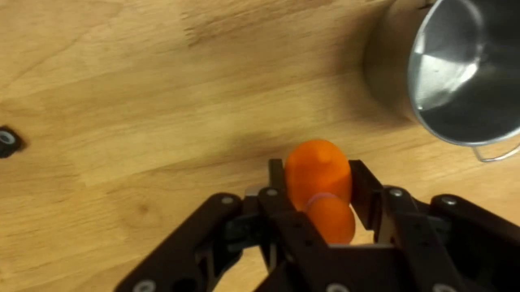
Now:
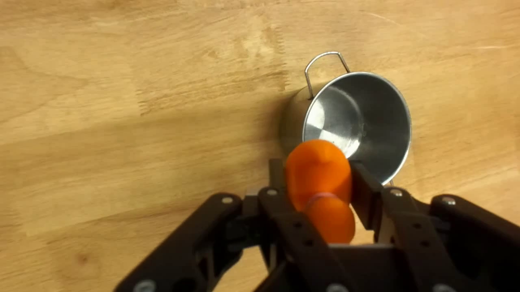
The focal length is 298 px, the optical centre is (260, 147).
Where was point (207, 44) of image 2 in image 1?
out of view
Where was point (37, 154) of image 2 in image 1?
[82, 99]
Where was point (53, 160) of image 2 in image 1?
[99, 106]
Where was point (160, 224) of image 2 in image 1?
[220, 174]
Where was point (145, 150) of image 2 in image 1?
[197, 90]
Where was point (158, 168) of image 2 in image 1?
[214, 111]
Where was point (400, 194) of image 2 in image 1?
on the gripper
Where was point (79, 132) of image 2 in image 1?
[121, 71]
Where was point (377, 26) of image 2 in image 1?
out of view
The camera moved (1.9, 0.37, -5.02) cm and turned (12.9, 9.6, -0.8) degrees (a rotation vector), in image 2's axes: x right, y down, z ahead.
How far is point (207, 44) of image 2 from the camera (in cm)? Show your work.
In image 1: out of view, so can't triangulate
Estimated depth ~ 26.3 cm
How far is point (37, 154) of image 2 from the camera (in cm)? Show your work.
In image 1: (82, 99)
Lens distortion: small
With the camera's turn undone = (82, 99) rotated by (-12.9, -9.6, 0.8) degrees = (9, 162)
Shift in x = 9 - 37 = -28 px
Pixels from centre = 9 - 260 = -251 px
Depth = (focal length * move right - pixels from centre * move ahead) / shift = (298 * 1.9 - (-251) * (-5.02)) / (-28) = (566.2 - 1260.02) / (-28) = -693.82 / (-28) = 24.8 cm
